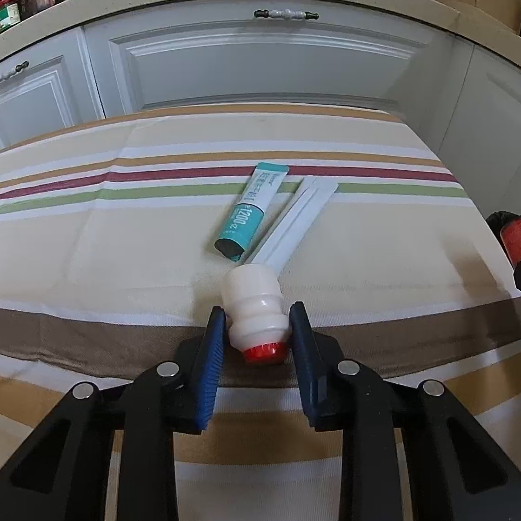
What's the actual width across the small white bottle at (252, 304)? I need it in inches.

1

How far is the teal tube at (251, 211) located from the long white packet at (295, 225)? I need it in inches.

1

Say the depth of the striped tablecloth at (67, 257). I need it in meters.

0.15

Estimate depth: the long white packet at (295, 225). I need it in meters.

0.15

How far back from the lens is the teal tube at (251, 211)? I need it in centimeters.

16

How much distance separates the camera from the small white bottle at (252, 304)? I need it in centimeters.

11

